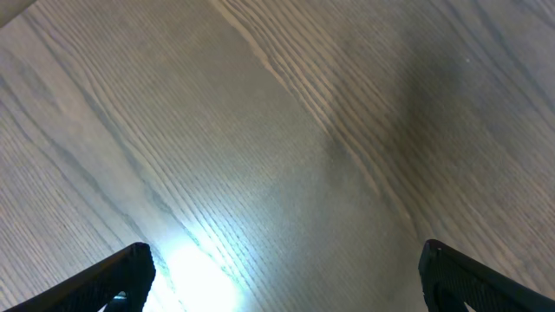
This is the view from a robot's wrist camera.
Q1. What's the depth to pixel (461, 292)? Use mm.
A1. Roughly 74 mm.

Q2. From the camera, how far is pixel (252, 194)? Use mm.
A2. I'd estimate 320 mm.

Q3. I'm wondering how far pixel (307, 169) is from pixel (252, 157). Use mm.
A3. My estimate is 64 mm.

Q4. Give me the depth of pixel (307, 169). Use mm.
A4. Close to 320 mm.

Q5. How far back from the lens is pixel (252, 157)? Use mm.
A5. It's roughly 323 mm from the lens.

